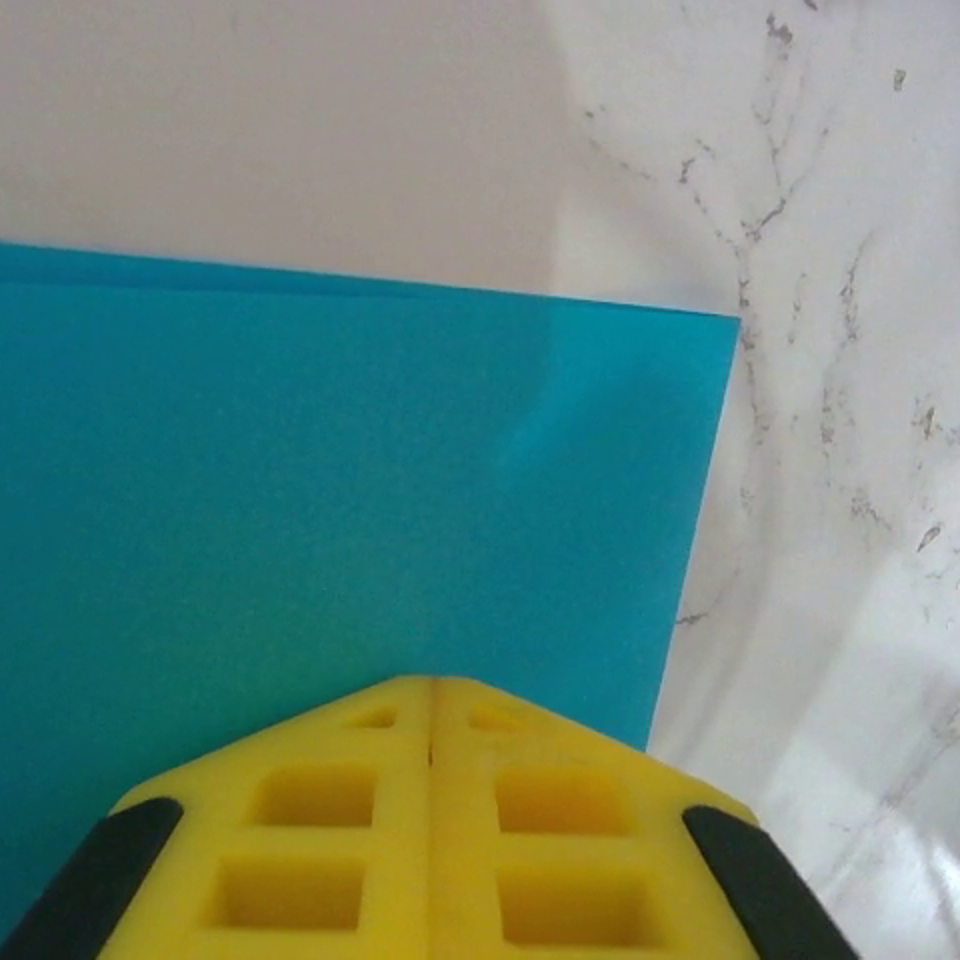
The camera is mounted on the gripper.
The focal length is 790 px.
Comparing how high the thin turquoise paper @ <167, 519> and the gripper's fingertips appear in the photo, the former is higher.
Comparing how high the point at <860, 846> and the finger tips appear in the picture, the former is lower.
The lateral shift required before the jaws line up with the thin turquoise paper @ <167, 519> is 2 centimetres left.
